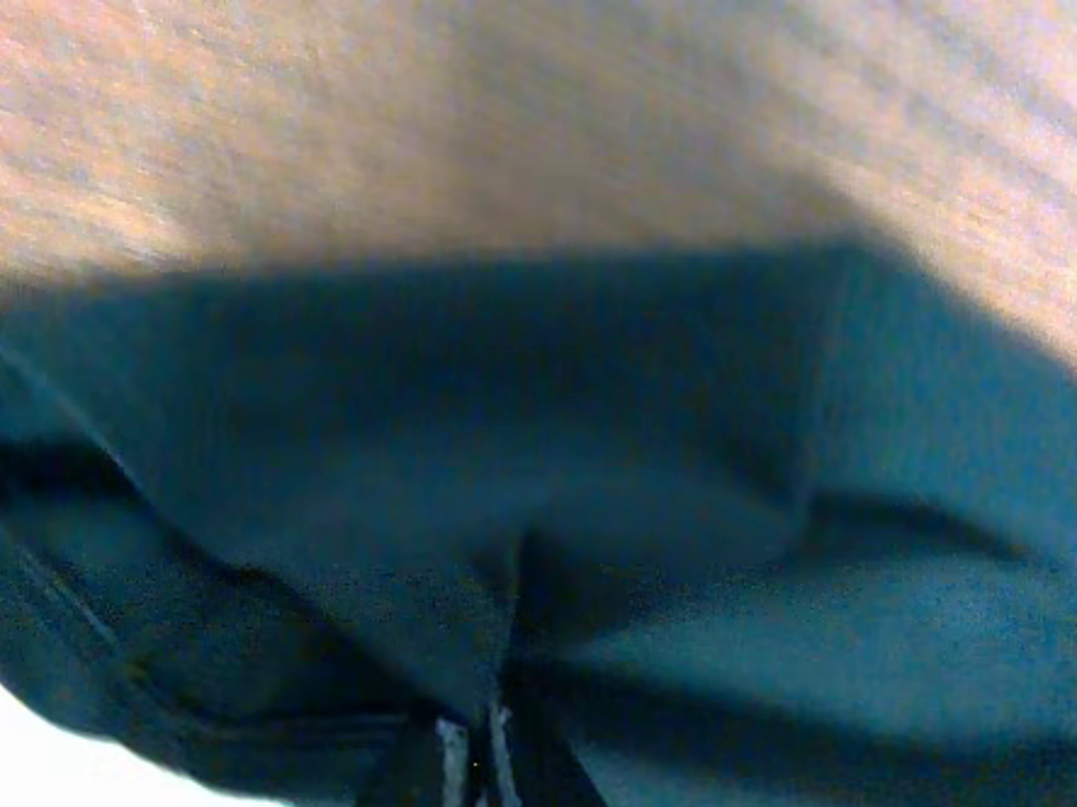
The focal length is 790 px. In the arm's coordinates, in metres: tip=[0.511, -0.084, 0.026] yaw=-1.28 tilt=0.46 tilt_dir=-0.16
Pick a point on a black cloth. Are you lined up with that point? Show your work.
Black cloth: at (694, 499)
Spot straight below the gripper: (435, 645)
Offset right in the image ≈ 0.043 m
Offset up in the image ≈ 0.022 m
Image right, in the arm's axes = (cos(yaw), sin(yaw)) = (cos(-1.28), sin(-1.28)) = (0.287, -0.958)
Image up, in the arm's axes = (-sin(yaw), cos(yaw)) = (0.958, 0.287)
Move = offset right × image right + offset up × image up = 0.043 × (0.287, -0.958) + 0.022 × (0.958, 0.287) = (0.033, -0.035) m
New position = tip + move = (0.511, -0.084) + (0.033, -0.035) = (0.544, -0.119) m
Distance to move = √(0.033² + (-0.035)²) = 0.048 m
Lined up (within 0.02 m)? 0.048 ≥ 0.02, so no
